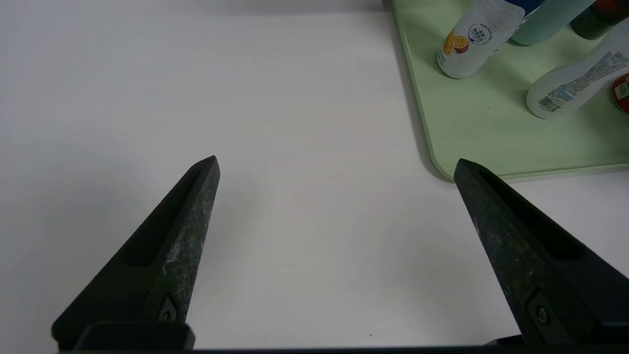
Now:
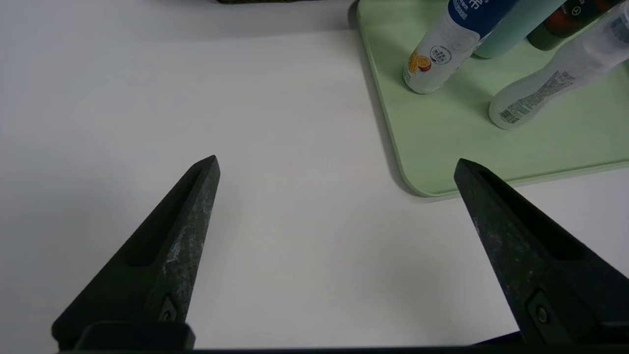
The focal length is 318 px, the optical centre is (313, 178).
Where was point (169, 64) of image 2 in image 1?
[200, 39]
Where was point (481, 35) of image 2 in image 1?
[527, 11]
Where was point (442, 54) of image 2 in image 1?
[481, 33]
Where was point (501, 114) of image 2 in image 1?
[540, 101]
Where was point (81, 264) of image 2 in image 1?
[107, 231]
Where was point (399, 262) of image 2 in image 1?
[427, 249]
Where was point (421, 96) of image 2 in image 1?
[456, 81]
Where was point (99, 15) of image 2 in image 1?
out of view
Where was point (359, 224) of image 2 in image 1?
[387, 208]
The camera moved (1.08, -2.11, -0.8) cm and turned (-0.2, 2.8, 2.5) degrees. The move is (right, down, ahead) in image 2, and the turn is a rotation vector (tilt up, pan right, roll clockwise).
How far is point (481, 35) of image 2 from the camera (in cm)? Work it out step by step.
Match in image 1: (527, 11)
Lens distortion: small
Corrected for the turn = (527, 11) rotated by (0.2, -2.8, -2.5) degrees = (498, 6)
Shift in y = 6 - 35 = -29 px
Pixels from centre = 6 - 178 = -172 px
Depth = (focal length * move down - pixels from centre * move ahead) / shift = (318 * (-2.11) - (-172) * (-0.8)) / (-29) = (-670.98 - 137.6) / (-29) = -808.58 / (-29) = 27.9 cm
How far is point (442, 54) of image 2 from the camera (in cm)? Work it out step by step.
Match in image 1: (481, 33)
Lens distortion: small
Corrected for the turn = (481, 33) rotated by (0.2, -2.8, -2.5) degrees = (456, 28)
Shift in y = 28 - 54 = -26 px
Pixels from centre = 28 - 178 = -150 px
Depth = (focal length * move down - pixels from centre * move ahead) / shift = (318 * (-2.11) - (-150) * (-0.8)) / (-26) = (-670.98 - 120) / (-26) = -790.98 / (-26) = 30.4 cm
